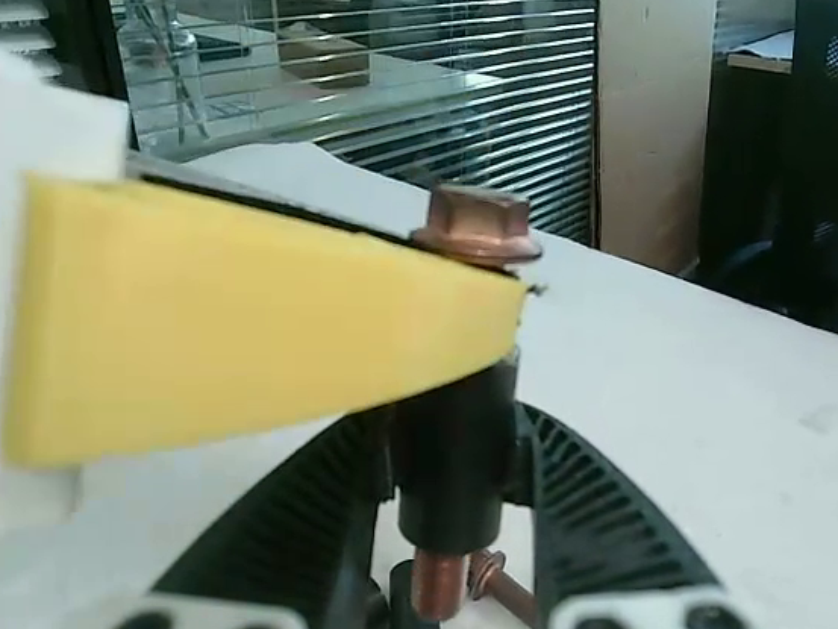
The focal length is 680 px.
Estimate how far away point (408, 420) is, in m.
0.12
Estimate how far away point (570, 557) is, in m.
0.09
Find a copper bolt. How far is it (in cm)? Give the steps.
Position in the image: (476, 226)
Opposite edges: (427, 215), (531, 237)
Apparent size = sqrt((531 - 427)^2 + (237 - 215)^2) = 106 px
Actual size: about 1.8 cm
Depth = focal length * actual size / apparent size = 680 * 1.8 / 106 = 11.5 cm
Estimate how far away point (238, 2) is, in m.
1.05
